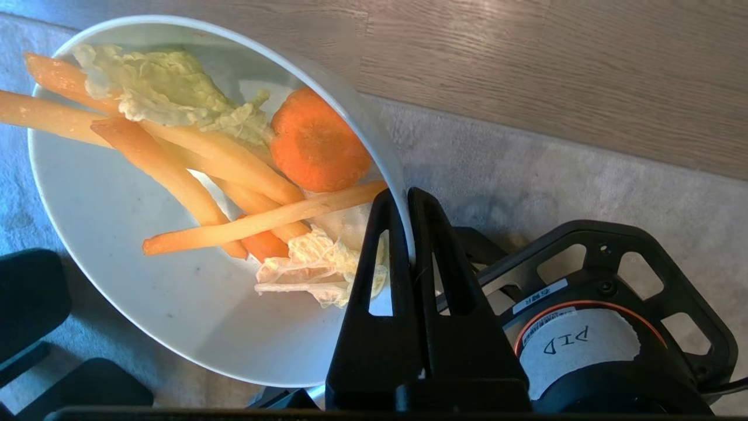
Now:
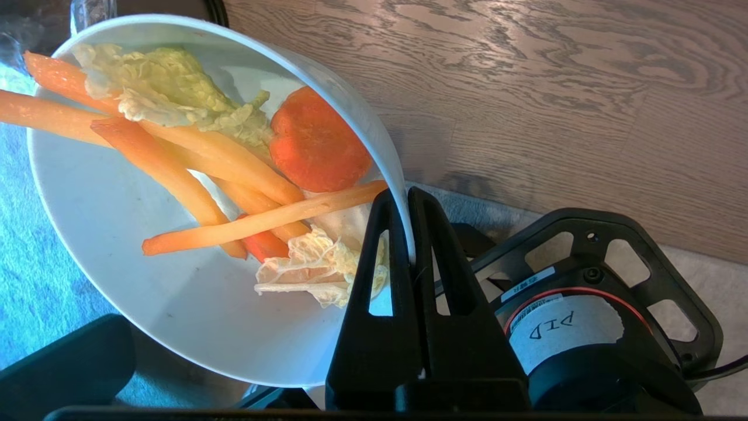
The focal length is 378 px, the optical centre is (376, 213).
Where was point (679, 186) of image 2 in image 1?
[601, 78]
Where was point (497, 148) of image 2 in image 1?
[412, 43]
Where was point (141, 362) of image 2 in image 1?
[76, 303]
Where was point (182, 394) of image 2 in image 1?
[119, 337]
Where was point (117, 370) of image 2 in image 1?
[47, 307]
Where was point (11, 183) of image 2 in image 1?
out of view
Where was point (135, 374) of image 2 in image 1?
[72, 316]
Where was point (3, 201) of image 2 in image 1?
out of view
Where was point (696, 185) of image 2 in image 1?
[618, 76]
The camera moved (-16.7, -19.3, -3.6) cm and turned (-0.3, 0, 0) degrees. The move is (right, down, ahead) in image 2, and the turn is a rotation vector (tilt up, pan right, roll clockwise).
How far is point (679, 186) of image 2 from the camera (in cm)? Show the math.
Same point in image 1: (601, 78)
Lens distortion: small
Without the rotation = (601, 78) rotated by (0.3, 0, 0) degrees = (601, 76)
Parallax in y = 76 - 186 = -110 px
Pixels from centre = 76 - 213 = -137 px
Depth = (focal length × move down - pixels from centre × move ahead) / parallax = (378 × (-19.3) - (-137) × (-3.6)) / (-110) = (-7295.4 - 493.2) / (-110) = -7788.6 / (-110) = 70.8 cm
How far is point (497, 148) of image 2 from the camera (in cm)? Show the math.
Same point in image 1: (412, 43)
Lens distortion: small
Without the rotation = (412, 43) rotated by (0.3, 0, 0) degrees = (412, 41)
Parallax in y = 41 - 148 = -107 px
Pixels from centre = 41 - 213 = -172 px
Depth = (focal length × move down - pixels from centre × move ahead) / parallax = (378 × (-19.3) - (-172) × (-3.6)) / (-107) = (-7295.4 - 619.2) / (-107) = -7914.6 / (-107) = 74.0 cm
